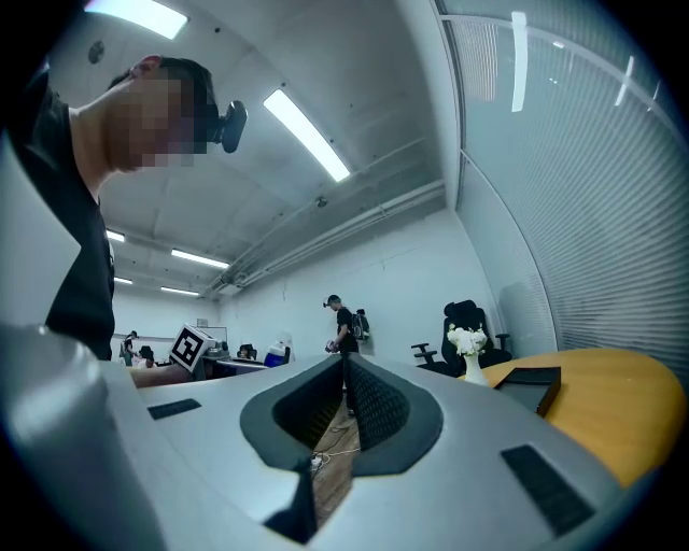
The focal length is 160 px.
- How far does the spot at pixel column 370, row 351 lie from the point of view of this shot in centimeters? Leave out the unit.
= 249
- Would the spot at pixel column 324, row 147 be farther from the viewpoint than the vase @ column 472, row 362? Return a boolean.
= True
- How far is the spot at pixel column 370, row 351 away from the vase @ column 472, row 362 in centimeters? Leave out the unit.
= 220
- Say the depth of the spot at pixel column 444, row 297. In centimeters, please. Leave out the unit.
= 213
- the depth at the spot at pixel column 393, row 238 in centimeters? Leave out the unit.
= 275
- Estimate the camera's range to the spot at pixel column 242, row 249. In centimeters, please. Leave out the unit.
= 405
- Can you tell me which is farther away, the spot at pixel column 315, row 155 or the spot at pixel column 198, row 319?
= spot at pixel column 198, row 319
